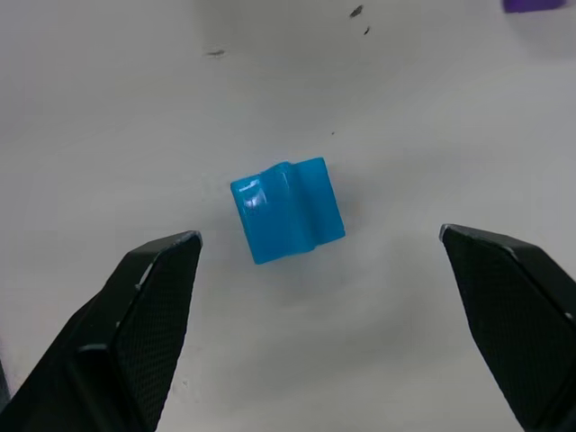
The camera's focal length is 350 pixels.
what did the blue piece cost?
Can't tell its price from the photo.
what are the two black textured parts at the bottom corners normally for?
gripping objects
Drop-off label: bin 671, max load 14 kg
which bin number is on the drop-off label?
bin 671
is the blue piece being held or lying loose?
lying loose
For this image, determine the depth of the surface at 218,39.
Approx. 5.5 in
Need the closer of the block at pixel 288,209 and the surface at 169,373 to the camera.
The surface at 169,373
